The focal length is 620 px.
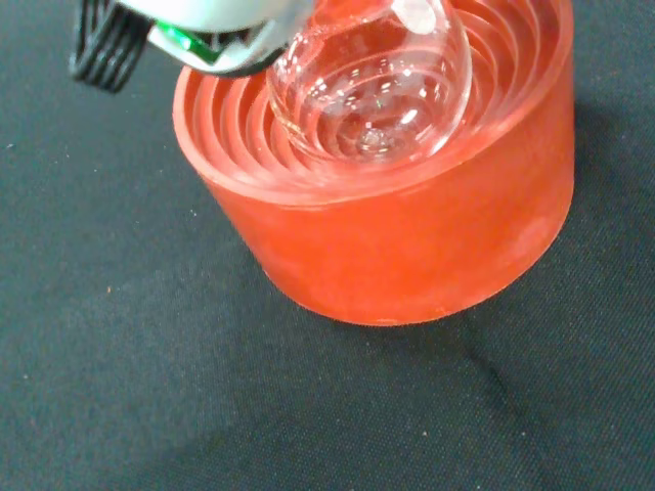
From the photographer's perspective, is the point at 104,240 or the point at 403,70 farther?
the point at 104,240

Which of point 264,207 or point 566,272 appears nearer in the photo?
point 264,207

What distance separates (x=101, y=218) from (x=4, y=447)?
0.259 ft

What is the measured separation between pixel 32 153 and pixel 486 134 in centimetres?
19.8

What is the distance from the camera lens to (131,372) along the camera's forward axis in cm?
17.3

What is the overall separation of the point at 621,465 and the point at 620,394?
0.050 feet

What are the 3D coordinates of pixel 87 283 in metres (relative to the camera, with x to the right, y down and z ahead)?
(-0.077, 0.012, 0.199)

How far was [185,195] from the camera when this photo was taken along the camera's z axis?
0.210m

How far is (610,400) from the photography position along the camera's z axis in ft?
0.435

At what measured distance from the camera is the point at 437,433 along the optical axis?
0.139 m

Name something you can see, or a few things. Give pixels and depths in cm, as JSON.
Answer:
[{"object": "stand", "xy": [409, 257], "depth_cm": 13.6}]

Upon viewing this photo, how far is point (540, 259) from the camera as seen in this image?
6.17 inches

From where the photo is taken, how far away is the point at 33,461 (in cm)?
16.5

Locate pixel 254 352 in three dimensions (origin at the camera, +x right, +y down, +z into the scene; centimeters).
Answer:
(-2.0, 2.8, 16.5)

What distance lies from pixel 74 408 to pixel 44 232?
0.075 meters

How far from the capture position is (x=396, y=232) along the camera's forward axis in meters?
0.129

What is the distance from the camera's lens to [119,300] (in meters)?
0.190
